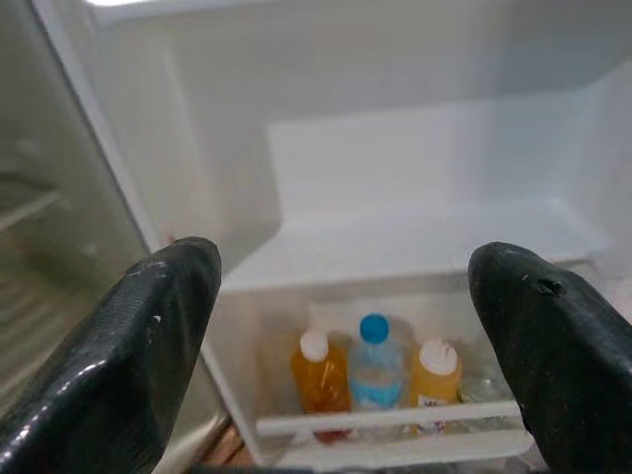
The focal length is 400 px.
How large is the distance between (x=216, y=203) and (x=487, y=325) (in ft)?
0.890

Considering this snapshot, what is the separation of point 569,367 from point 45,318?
1.780 ft

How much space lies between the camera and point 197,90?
0.900ft

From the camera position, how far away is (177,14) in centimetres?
20.5

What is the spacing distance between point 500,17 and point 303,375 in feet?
1.246

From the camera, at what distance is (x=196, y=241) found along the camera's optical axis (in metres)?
0.096

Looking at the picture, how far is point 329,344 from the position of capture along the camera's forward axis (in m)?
0.446

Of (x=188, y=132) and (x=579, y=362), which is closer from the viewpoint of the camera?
(x=579, y=362)

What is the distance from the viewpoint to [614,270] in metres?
0.310

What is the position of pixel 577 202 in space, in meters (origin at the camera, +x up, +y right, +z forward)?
(0.026, 0.206, 0.318)

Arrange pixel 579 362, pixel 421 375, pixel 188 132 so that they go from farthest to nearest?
pixel 421 375 → pixel 188 132 → pixel 579 362

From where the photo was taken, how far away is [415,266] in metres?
0.306

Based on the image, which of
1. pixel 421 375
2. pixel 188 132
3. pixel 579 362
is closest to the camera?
pixel 579 362

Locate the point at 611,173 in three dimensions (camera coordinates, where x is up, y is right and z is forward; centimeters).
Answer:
(4.7, 21.9, 29.7)

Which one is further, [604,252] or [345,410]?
[345,410]

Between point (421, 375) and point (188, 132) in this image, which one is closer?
point (188, 132)

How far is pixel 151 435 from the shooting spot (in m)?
0.067

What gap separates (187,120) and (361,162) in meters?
0.134

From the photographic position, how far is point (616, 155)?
0.958ft

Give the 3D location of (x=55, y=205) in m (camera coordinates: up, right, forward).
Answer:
(0.029, -0.249, 0.381)

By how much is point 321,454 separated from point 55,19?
1.646 ft

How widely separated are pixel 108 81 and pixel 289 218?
169 millimetres

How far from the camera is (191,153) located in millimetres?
302
